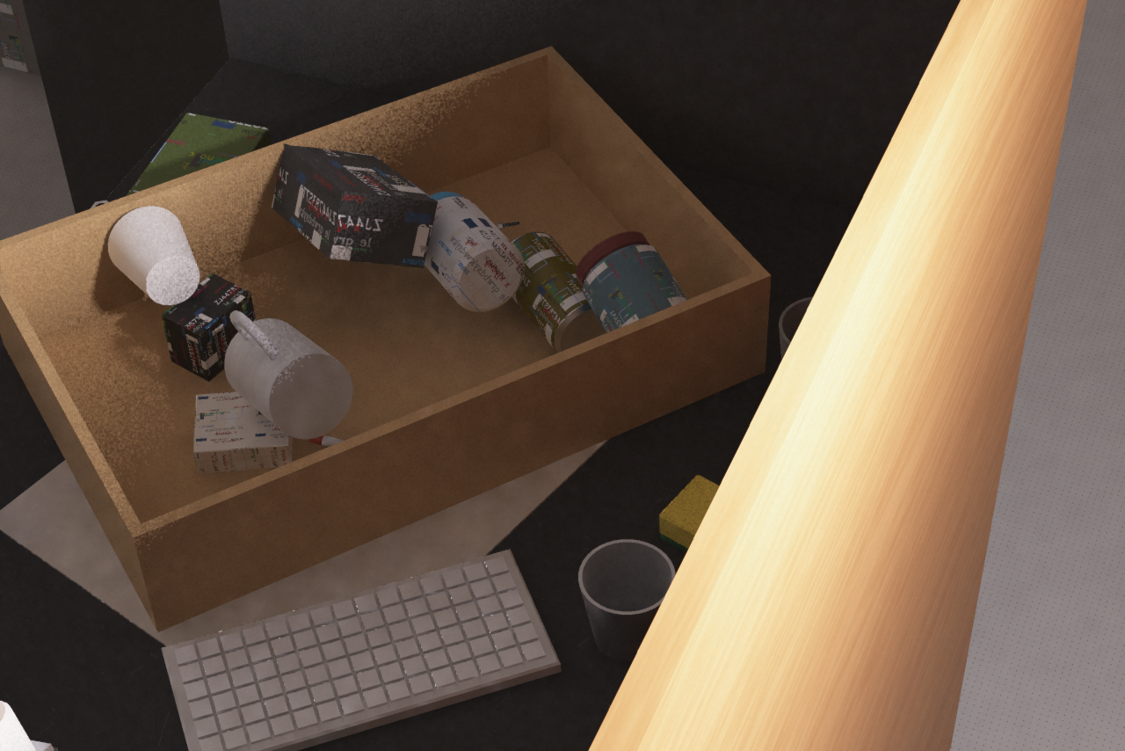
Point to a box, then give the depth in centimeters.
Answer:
(353, 207), 185.6 centimeters

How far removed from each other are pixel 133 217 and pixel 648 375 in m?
0.50

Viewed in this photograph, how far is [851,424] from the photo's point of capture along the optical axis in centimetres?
124.2

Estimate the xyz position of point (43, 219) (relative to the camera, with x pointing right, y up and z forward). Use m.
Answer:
(-0.852, 0.256, 3.407)

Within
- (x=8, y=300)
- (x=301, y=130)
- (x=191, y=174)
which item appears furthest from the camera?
(x=301, y=130)

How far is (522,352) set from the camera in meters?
1.94

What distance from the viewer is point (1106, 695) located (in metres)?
2.68

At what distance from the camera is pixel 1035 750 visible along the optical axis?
8.602ft

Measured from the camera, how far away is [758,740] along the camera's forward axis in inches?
48.35

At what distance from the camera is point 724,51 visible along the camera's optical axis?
202.9 centimetres

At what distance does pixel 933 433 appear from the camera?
1.63 m

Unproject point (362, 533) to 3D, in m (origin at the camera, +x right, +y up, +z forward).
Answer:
(-0.171, -0.135, 1.775)

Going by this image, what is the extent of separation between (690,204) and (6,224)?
5.951ft

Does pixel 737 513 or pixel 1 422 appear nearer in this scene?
pixel 737 513

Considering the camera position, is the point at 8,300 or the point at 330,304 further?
the point at 330,304

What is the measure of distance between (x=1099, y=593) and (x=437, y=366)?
1.24 metres

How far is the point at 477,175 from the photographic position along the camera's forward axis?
6.986ft

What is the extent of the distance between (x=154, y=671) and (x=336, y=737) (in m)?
0.17
